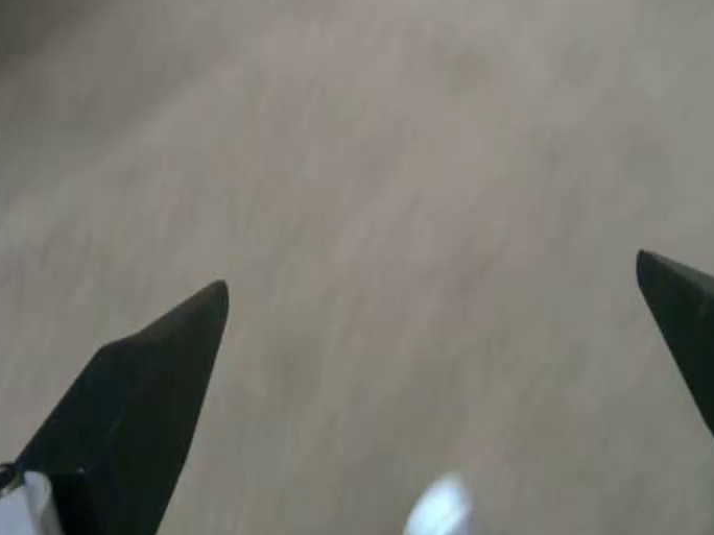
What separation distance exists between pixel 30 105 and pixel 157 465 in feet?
1.140

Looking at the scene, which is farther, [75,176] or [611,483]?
[75,176]

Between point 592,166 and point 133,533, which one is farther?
point 592,166

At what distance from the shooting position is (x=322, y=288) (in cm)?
32.0

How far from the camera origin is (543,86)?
0.410 m

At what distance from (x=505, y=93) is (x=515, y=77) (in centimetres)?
1.9

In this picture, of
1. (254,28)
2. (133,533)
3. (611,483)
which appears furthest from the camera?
(254,28)

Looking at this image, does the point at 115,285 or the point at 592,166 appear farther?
the point at 592,166

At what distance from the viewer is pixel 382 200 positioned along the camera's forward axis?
0.350 meters

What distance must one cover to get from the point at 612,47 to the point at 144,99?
39.2cm

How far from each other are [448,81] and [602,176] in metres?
0.131

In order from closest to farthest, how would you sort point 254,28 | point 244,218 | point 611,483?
point 611,483 < point 244,218 < point 254,28

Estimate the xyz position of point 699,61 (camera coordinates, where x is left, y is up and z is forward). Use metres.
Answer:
(-0.313, 0.141, 0.436)

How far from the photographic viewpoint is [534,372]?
0.993 ft

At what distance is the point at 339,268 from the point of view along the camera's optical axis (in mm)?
327

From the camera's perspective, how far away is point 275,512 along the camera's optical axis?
26.5 centimetres

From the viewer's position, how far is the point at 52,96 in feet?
1.224

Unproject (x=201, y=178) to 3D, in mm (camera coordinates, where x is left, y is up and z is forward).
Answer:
(103, 45, 350)

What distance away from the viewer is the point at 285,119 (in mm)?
377

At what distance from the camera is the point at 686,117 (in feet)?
1.325

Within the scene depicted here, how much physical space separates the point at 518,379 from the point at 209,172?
22.4 centimetres

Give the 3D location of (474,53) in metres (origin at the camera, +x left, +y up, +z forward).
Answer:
(-0.100, 0.136, 0.422)

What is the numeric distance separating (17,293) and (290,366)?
0.526ft
